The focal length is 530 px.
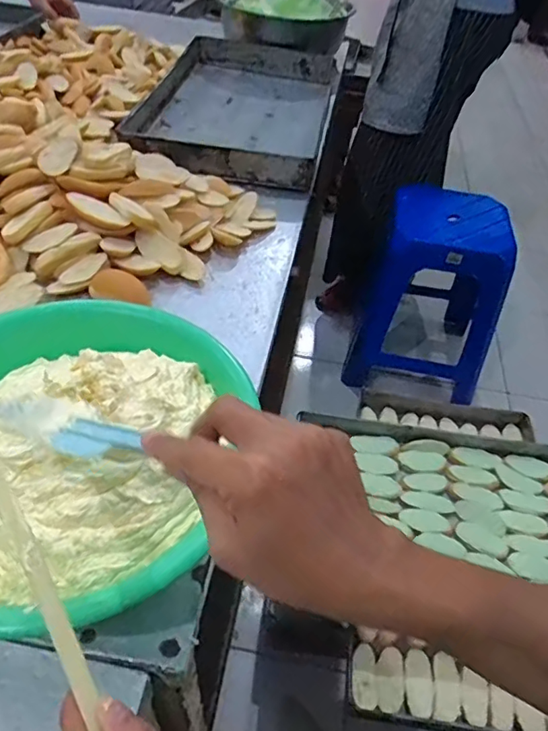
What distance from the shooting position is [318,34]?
59.61 inches

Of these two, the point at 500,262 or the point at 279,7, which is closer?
the point at 500,262

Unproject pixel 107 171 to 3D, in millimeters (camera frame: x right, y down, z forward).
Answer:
(-252, -294, 808)

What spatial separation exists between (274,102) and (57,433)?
3.893ft

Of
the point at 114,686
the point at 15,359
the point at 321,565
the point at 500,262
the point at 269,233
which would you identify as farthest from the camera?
the point at 500,262

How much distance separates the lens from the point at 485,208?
128.1 cm

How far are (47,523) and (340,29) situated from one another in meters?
1.541

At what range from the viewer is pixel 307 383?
1.529m

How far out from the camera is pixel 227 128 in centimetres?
114.3

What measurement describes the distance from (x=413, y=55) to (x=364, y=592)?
133.5 centimetres

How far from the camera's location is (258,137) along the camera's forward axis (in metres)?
1.100

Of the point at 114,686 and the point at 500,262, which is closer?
the point at 114,686

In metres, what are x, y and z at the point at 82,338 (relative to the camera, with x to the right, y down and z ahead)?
(-0.195, -0.027, 0.543)

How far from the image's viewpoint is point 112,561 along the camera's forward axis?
37.8 cm

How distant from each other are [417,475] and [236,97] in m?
0.947

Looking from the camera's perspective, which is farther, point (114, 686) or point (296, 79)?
point (296, 79)

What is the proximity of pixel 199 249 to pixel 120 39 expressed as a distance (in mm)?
933

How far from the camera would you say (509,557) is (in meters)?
0.887

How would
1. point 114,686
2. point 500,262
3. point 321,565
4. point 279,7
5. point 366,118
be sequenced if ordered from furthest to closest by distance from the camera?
point 279,7 → point 366,118 → point 500,262 → point 114,686 → point 321,565

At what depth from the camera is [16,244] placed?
72.5 centimetres

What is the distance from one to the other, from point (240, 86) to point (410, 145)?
17.68 inches

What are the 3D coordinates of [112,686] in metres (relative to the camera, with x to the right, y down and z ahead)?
(-0.123, 0.245, 0.408)

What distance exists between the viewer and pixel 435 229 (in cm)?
124.3
